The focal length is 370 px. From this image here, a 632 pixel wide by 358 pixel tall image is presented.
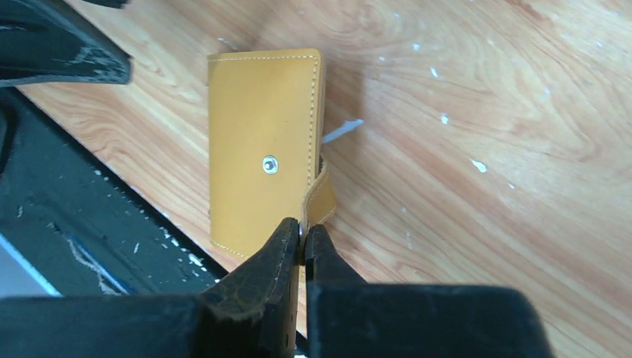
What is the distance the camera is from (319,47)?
184 millimetres

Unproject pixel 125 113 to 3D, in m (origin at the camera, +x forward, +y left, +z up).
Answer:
(0.242, 0.124, 0.042)

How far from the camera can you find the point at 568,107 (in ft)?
0.487

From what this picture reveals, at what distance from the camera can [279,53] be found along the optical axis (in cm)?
16.3

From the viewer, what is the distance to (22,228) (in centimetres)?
30.1

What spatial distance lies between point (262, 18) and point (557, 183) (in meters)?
0.160

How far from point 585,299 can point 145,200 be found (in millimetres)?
253

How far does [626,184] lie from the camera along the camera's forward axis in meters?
0.145

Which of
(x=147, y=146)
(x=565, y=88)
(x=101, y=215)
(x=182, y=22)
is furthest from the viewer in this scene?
(x=101, y=215)

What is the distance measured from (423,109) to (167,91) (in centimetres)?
15.1

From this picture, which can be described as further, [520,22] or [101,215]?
[101,215]

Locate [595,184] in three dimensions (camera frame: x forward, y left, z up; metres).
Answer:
(0.149, -0.114, -0.002)

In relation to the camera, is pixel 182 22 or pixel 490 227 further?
pixel 182 22

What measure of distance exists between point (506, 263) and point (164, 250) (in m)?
0.206

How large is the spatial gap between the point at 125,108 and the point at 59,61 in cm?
10.1

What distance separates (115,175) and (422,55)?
0.215 metres

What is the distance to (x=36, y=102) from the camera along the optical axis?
0.896 ft

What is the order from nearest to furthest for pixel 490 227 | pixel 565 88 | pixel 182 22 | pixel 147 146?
pixel 565 88 < pixel 490 227 < pixel 182 22 < pixel 147 146

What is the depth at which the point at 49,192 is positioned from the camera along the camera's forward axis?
0.282m

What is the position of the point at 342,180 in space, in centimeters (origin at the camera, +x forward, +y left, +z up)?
(19.2, -1.4, -0.1)

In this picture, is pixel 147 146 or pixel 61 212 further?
pixel 61 212

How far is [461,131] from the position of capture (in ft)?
0.543

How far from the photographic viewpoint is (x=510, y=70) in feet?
0.506
